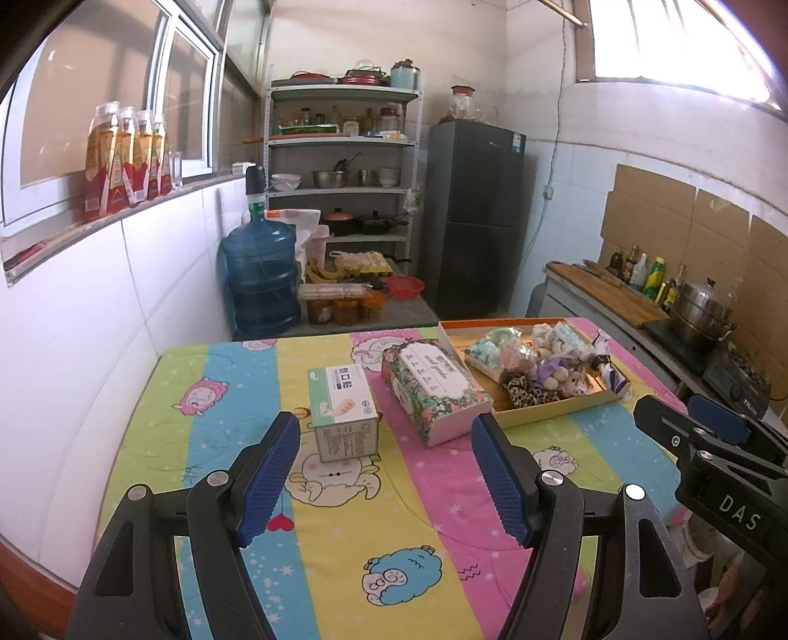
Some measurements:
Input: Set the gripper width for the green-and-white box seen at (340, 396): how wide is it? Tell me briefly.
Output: The green-and-white box seen at (340, 396) has a width of 6.6 cm.
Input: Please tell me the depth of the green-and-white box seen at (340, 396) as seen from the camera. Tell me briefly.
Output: In this image, the depth of the green-and-white box seen at (340, 396) is roughly 31.2 cm.
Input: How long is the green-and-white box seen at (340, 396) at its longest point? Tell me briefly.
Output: At full length, the green-and-white box seen at (340, 396) measures close to 10.5 cm.
